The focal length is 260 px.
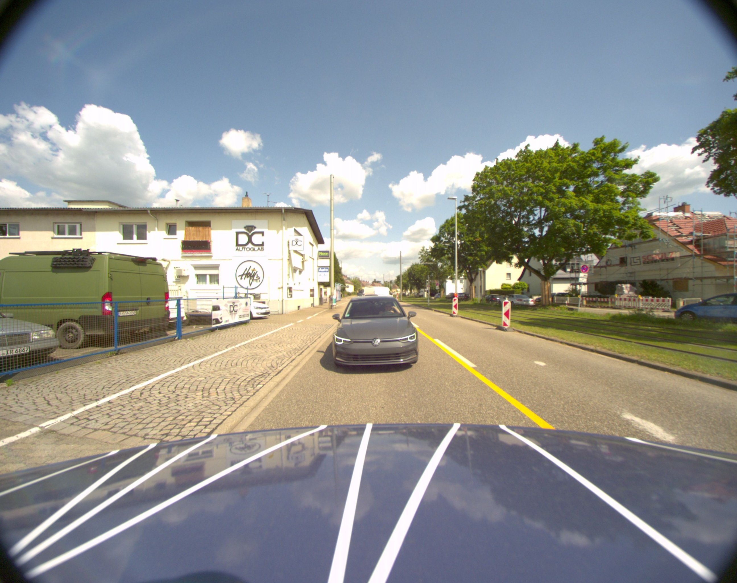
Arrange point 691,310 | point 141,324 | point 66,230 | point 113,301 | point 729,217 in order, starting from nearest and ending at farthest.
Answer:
point 113,301
point 141,324
point 691,310
point 66,230
point 729,217

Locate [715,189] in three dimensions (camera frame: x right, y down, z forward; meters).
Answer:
(14.22, -4.32, 10.65)

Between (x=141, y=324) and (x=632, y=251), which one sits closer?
(x=141, y=324)

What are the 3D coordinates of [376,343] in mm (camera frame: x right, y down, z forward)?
(131, 920, 4857)

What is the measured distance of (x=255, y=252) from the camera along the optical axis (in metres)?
17.8

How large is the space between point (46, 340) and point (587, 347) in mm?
12972

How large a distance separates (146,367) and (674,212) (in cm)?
4625

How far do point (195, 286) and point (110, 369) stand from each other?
1451 cm

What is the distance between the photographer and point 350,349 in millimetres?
4745

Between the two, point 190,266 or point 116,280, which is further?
point 190,266

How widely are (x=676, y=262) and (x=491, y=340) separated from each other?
29.0m

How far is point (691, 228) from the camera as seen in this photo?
85.3 ft

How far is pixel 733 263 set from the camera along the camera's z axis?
21.8 meters

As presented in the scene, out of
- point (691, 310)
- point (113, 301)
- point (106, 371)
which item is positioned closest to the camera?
point (106, 371)

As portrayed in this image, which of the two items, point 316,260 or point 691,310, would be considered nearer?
point 691,310

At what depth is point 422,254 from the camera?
2239 inches

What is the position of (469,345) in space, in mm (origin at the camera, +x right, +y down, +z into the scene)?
(3030, 1545, 7904)

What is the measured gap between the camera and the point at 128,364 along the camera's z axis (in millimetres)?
5843

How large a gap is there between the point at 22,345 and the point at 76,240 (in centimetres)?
2031

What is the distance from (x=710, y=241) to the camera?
2311 cm

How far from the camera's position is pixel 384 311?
6.91 meters

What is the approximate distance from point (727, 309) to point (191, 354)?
812 inches

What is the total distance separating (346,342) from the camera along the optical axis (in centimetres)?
488
